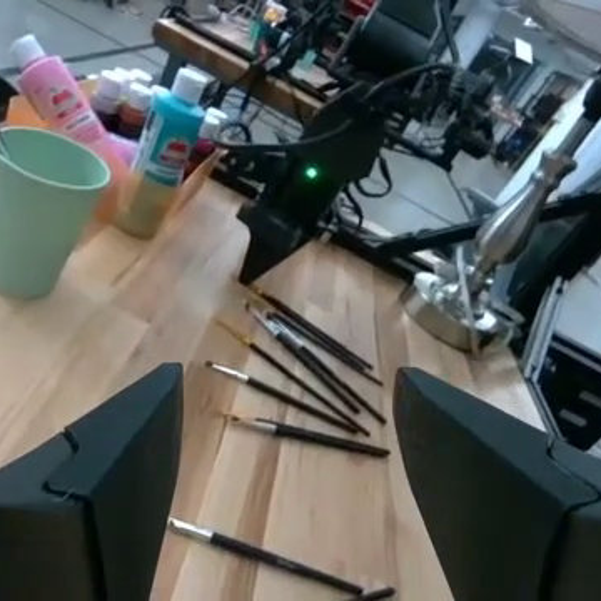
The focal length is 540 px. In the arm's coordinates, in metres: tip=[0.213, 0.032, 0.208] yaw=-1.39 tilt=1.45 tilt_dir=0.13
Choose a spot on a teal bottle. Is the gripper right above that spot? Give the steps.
Teal bottle: pixel (174, 121)
Where the gripper would land: below the image
Gap right in the image: about -0.063 m
Gap up in the image: about 0.426 m
Image right, in the arm's axes = (cos(yaw), sin(yaw)) = (cos(-1.39), sin(-1.39)) = (0.180, -0.984)
Image up, in the arm's axes = (-sin(yaw), cos(yaw)) = (0.984, 0.180)
Move = gap right * image right + gap up * image up = -0.063 * (0.180, -0.984) + 0.426 * (0.984, 0.180) = (0.408, 0.139) m
Goal = tip + move = (0.213, 0.032) + (0.408, 0.139) = (0.621, 0.171) m
Length of the move = sqrt(0.408^2 + 0.139^2) = 0.431 m
Lined up (within 0.02 m)? 0.431 >= 0.02, so no
